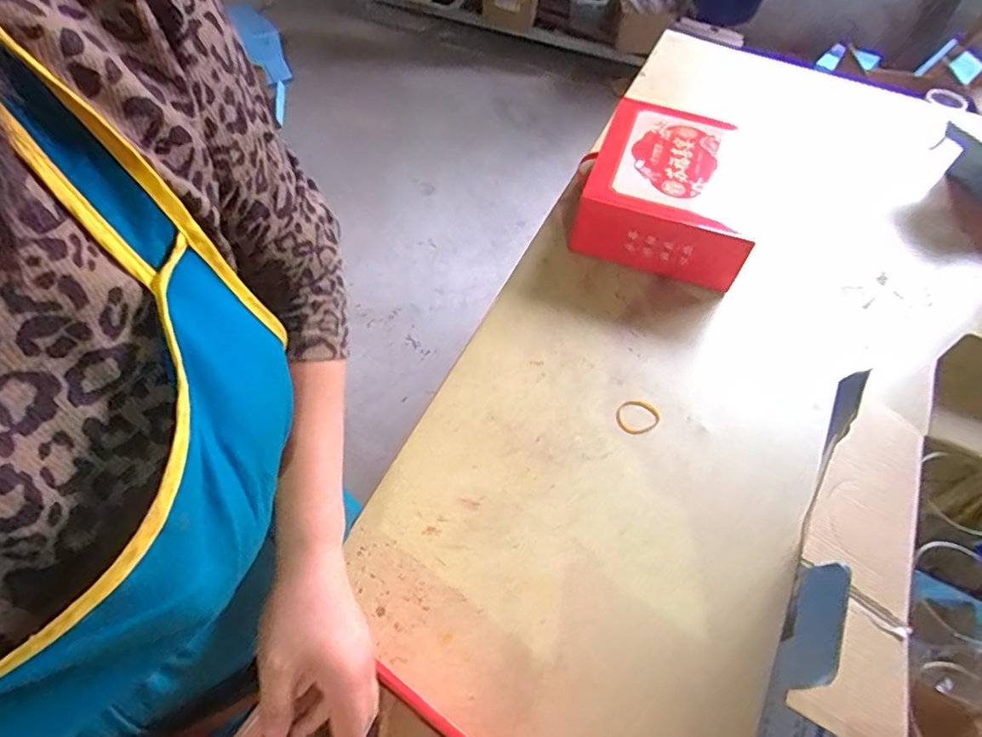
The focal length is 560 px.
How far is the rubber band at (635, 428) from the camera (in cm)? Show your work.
Edge pixels: (615, 417), (661, 417)
True size ≈ 6.4 cm
Size in pixels = 661 - 615 = 46 px
Depth = focal length · true size / size in pixels = 560 · 6.4 / 46 = 77.9 cm
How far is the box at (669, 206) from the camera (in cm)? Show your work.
Edge pixels: (591, 168), (779, 222)
True size ≈ 34.9 cm
Size in pixels = √((779 - 591)² + (222 - 168)²) = 196 px
Depth = focal length · true size / size in pixels = 560 · 34.9 / 196 = 99.7 cm
